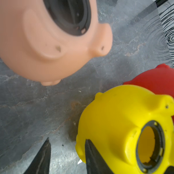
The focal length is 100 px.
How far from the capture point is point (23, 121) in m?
0.110

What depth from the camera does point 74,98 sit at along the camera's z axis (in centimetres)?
16.8

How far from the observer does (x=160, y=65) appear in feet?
0.796

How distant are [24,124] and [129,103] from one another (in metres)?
0.123

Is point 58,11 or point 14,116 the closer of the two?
point 58,11

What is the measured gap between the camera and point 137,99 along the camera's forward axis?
10.7 centimetres

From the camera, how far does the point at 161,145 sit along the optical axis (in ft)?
0.406

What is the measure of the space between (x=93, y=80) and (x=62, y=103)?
8.4cm

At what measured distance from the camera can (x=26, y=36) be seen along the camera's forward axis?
0.044 metres

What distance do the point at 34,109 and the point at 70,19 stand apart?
10.9cm

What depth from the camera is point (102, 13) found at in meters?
0.272

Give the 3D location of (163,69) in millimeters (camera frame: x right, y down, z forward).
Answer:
(151, -34, 234)

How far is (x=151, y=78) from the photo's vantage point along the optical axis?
9.04 inches

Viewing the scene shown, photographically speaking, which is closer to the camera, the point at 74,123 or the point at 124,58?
the point at 74,123

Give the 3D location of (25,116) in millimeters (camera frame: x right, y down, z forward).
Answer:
(-80, 36, 113)

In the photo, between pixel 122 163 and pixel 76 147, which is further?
pixel 76 147
